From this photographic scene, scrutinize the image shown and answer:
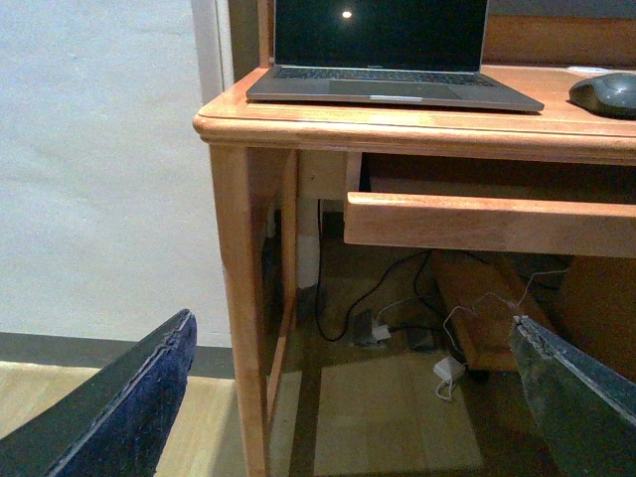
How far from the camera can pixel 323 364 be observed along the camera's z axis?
3.460 feet

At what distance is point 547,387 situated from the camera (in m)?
0.086

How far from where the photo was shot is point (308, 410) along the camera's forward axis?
93.6cm

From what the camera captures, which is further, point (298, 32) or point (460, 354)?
point (460, 354)

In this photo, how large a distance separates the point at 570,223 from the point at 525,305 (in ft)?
3.124

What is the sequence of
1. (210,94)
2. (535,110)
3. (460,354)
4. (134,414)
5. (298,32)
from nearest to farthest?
(134,414) < (535,110) < (298,32) < (210,94) < (460,354)

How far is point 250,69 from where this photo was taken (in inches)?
27.22

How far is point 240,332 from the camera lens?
0.500m

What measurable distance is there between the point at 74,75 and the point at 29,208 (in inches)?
11.07

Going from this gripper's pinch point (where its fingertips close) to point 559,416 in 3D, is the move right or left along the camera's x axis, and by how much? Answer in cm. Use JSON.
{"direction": "right", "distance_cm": 4.2}

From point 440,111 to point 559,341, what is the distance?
34.2 centimetres

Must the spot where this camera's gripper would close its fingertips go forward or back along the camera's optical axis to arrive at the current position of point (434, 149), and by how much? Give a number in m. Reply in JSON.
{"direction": "forward", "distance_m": 0.246}

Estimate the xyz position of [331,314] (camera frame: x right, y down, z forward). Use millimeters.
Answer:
(42, 213, 1205)

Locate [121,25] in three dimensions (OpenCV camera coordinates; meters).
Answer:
(-0.286, -0.320, 0.574)

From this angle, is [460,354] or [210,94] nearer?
[210,94]

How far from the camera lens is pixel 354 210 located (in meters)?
0.336

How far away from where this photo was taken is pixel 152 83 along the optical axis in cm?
61.6

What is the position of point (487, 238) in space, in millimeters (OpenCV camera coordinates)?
(144, -4, 334)

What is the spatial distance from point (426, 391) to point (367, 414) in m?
0.174

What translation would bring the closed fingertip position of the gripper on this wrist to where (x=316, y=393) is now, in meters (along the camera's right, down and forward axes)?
(-0.012, 0.347, 0.878)

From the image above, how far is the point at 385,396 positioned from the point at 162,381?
98.5 centimetres

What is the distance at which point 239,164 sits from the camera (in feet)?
1.248

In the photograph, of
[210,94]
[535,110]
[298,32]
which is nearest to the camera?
[535,110]

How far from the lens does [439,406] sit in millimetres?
959

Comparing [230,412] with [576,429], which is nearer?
[576,429]

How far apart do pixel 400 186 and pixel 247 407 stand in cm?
40.4

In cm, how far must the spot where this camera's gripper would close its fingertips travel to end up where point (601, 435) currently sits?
5.4
